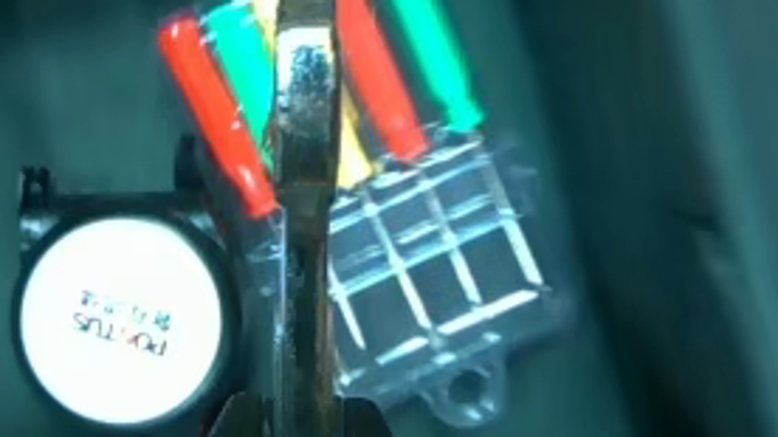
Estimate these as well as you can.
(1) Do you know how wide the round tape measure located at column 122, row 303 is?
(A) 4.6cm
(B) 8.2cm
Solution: (A)
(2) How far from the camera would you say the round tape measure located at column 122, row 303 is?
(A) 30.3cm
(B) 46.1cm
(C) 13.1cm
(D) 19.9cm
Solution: (D)
